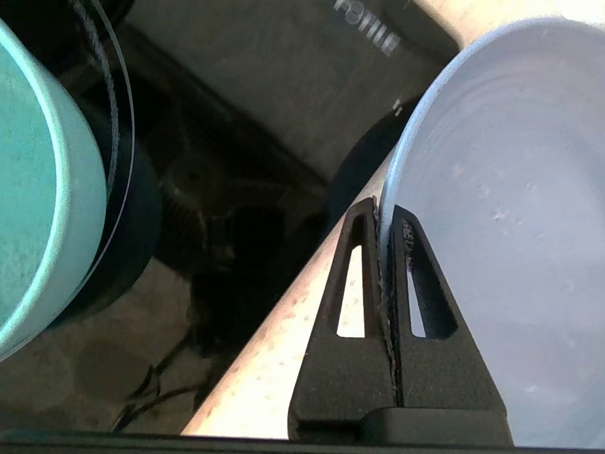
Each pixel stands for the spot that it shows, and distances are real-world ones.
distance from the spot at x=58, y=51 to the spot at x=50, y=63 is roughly 0.5 centimetres
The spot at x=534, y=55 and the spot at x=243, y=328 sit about 16.1 centimetres from each other.
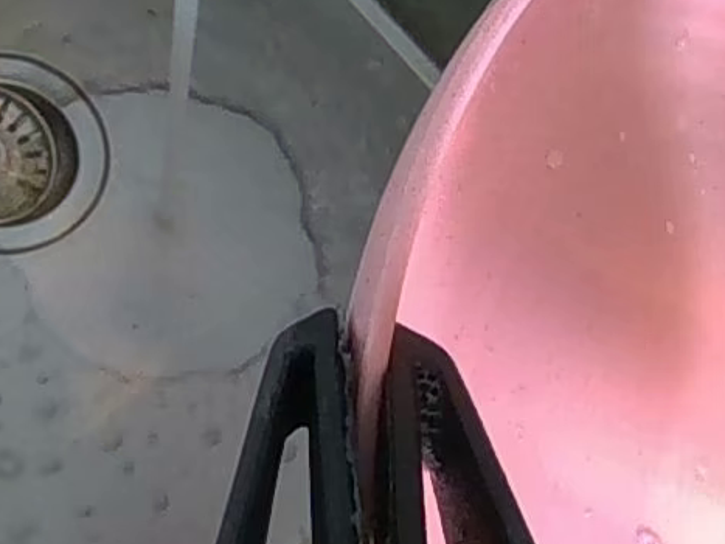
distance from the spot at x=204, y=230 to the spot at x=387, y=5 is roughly 17.9 centimetres
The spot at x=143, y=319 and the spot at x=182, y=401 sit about 4.9 centimetres from each other.
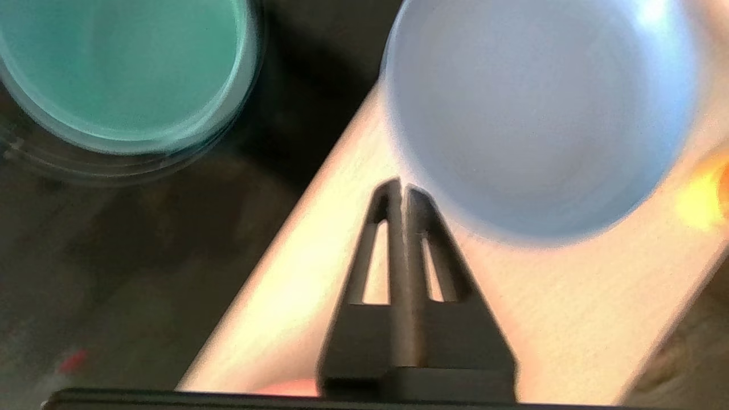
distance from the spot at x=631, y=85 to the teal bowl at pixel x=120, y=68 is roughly 32.9 centimetres
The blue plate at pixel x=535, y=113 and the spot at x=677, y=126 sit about 9.2 centimetres from each other.
